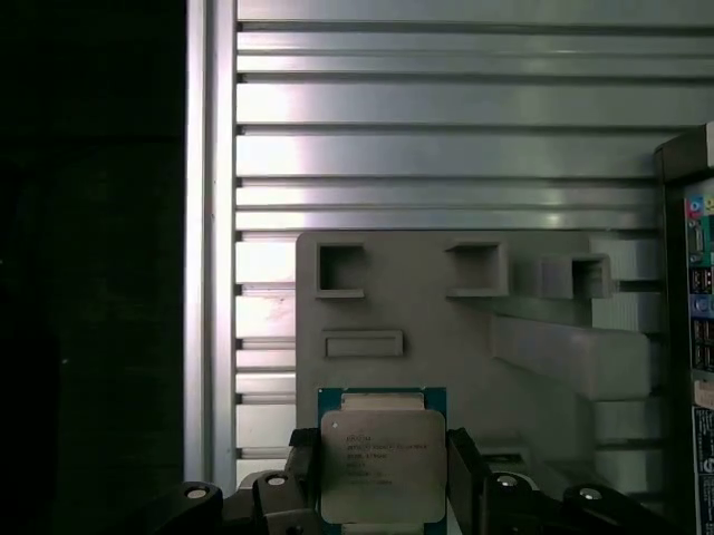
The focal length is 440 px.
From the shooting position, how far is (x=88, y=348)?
3.741 feet

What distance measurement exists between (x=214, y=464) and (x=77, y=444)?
3.470 feet

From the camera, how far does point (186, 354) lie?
1.058 feet

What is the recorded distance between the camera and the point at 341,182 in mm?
333

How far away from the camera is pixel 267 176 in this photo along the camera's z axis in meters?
0.331

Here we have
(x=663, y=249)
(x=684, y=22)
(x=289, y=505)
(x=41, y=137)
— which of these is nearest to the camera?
(x=289, y=505)

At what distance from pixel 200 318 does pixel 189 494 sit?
0.759 feet

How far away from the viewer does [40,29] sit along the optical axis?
1.178 m

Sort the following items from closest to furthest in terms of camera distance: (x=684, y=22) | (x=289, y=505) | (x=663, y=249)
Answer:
(x=289, y=505)
(x=663, y=249)
(x=684, y=22)

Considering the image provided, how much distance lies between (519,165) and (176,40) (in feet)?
3.867

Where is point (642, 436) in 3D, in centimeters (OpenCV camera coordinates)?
(21.6, 12.4, 33.0)

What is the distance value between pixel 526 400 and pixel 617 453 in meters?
0.083

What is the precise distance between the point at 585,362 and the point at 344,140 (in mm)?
227

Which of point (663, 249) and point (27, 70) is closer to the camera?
point (663, 249)

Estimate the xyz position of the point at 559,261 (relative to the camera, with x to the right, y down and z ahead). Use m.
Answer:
(0.137, -0.007, 0.296)

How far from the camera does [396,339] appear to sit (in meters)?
0.309

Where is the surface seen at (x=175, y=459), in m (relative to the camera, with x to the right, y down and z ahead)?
(-0.464, 0.487, 1.138)

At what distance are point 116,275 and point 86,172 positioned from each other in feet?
0.948

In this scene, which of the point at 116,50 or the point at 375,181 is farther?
the point at 116,50

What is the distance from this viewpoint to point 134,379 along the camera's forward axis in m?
1.140

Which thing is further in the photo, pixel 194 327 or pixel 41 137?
pixel 41 137

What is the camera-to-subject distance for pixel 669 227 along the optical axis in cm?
31.9

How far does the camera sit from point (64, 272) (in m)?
1.148
